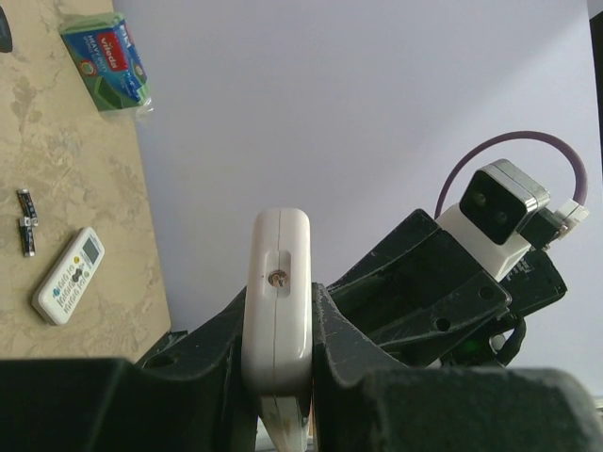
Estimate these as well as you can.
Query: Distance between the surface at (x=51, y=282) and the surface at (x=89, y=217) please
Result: About 149 millimetres apart.
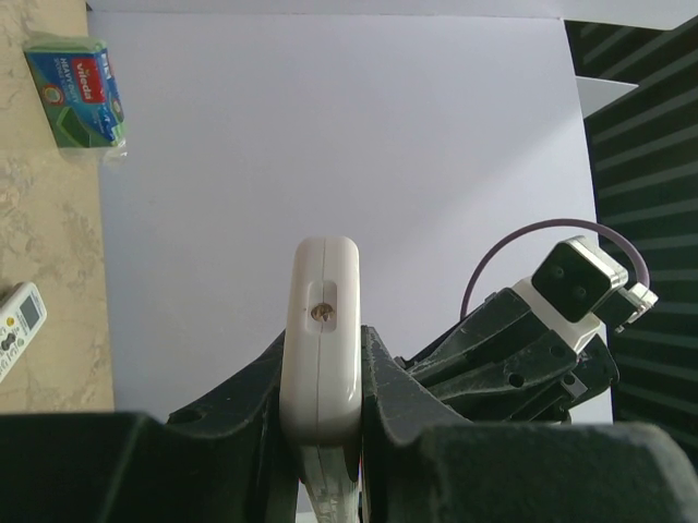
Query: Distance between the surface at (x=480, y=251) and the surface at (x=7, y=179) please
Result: About 726 millimetres apart.
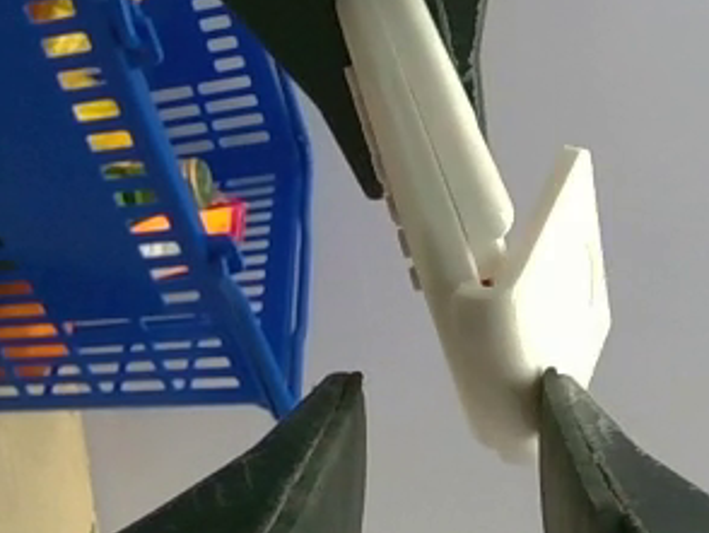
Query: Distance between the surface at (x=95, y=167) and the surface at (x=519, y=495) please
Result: About 434 millimetres apart.
